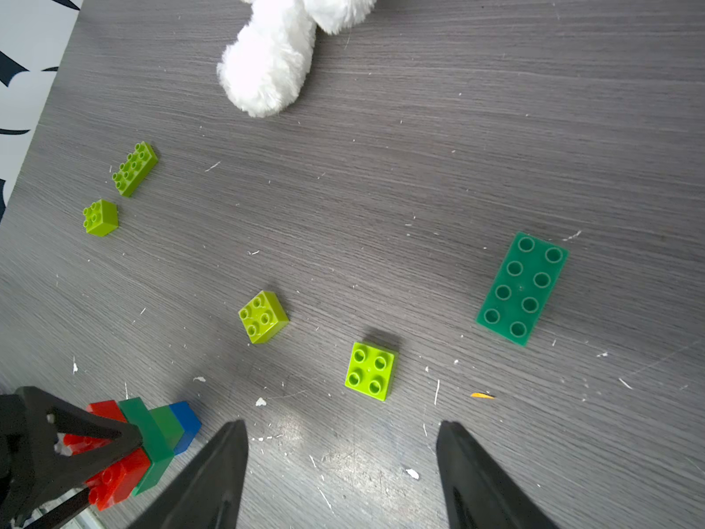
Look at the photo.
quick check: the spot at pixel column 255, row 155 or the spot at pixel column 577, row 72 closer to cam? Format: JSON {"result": "spot at pixel column 577, row 72"}
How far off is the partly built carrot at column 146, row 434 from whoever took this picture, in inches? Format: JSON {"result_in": 9.5}
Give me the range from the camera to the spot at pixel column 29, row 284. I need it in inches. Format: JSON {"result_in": 17.9}
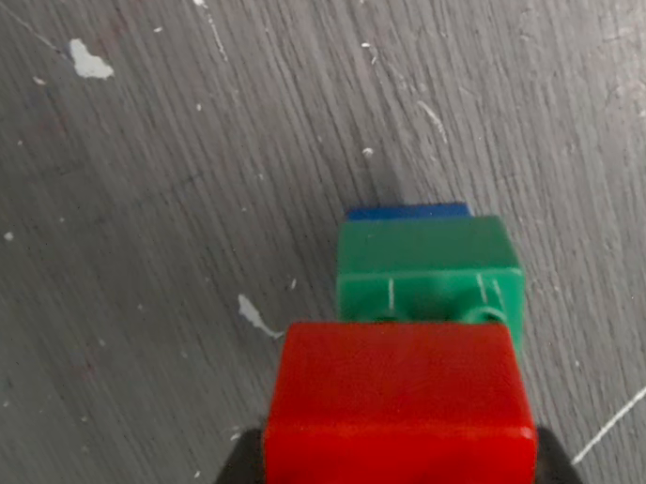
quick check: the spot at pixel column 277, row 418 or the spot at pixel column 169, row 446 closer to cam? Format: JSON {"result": "spot at pixel column 277, row 418"}
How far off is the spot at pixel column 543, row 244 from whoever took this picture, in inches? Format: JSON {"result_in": 6.5}
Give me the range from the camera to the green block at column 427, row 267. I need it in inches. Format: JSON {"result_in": 4.5}
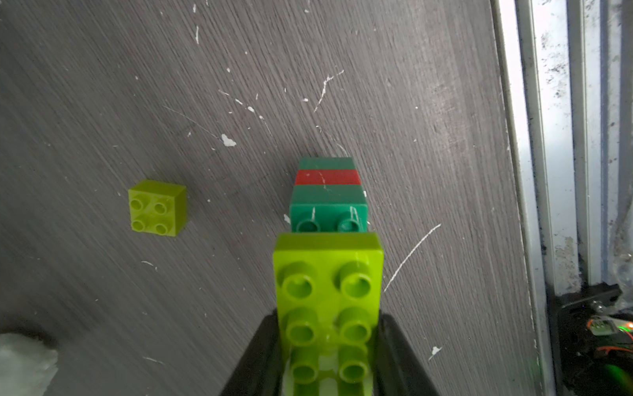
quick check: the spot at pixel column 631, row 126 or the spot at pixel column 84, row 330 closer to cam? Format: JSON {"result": "spot at pixel column 631, row 126"}
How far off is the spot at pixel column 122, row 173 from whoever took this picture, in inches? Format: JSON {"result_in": 8.0}
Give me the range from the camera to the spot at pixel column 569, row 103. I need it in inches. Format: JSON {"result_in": 6.9}
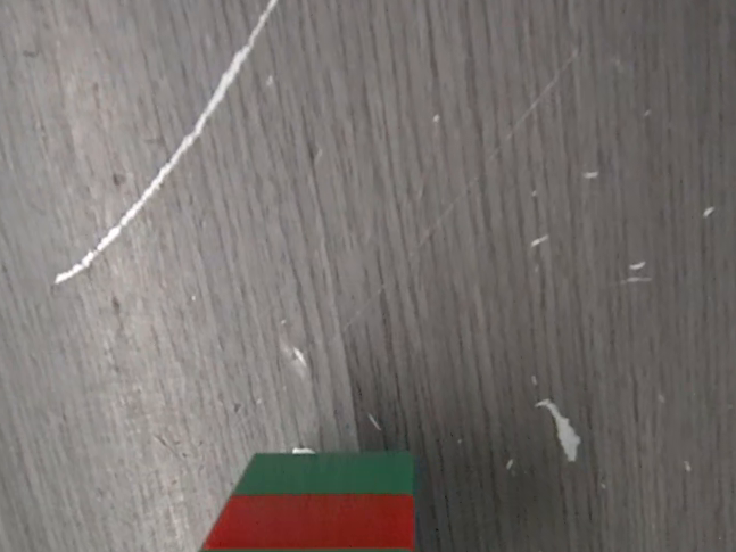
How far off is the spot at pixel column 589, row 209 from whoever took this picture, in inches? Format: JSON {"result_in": 6.8}
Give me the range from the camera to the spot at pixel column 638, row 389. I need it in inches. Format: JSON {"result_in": 6.9}
